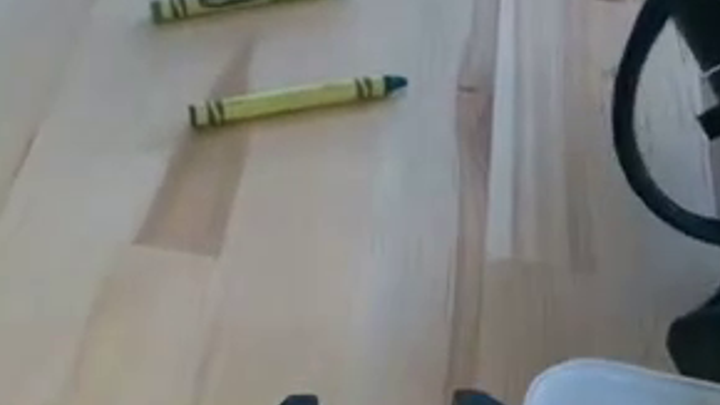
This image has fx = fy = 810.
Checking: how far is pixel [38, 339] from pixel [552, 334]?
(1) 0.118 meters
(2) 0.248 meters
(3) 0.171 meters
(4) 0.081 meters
(3)

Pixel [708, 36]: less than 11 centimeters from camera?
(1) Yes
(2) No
(2)

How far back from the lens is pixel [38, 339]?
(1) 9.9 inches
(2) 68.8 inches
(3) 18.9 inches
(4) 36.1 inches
(1)

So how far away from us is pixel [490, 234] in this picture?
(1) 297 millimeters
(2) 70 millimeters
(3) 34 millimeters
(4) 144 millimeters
(1)

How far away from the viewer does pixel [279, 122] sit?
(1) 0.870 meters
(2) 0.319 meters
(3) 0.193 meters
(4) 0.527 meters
(2)

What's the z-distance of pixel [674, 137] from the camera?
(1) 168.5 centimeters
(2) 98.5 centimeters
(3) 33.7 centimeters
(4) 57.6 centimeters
(3)

